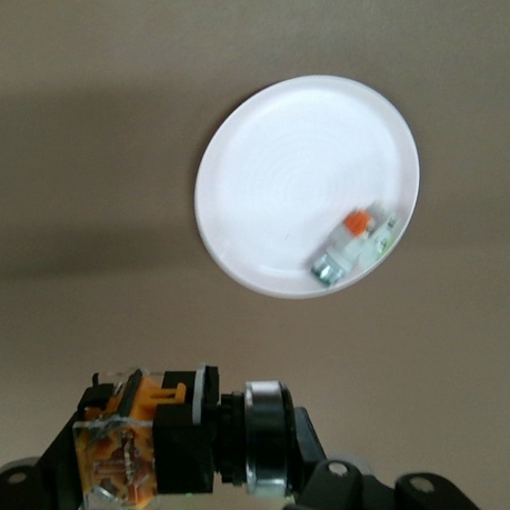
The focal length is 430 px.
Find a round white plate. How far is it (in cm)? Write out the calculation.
Pixel: (318, 149)
Edges: (224, 270), (391, 103)
Span in the image = √((391 − 224)² + (270 − 103)²) = 236 px
Actual span ≈ 18.8 cm
Distance = focal length × actual span / span in the image = 430 × 18.8 / 236 = 34.3 cm
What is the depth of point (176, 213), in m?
0.370
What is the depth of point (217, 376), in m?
0.144
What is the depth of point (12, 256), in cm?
37.9
